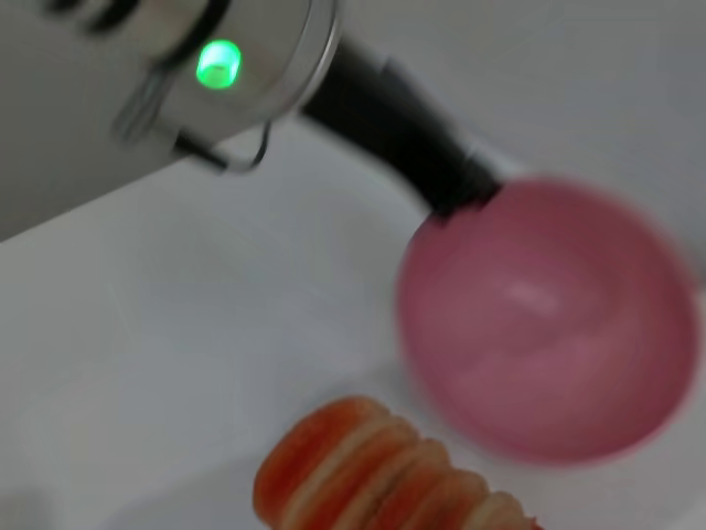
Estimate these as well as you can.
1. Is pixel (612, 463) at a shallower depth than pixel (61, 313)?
Yes
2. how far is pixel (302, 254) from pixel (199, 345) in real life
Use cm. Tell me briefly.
I get 11.6 centimetres.
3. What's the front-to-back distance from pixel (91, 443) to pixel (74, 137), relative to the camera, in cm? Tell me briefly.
33.9 centimetres more distance.
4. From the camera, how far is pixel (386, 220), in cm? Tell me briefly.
Depth: 57.9 centimetres.
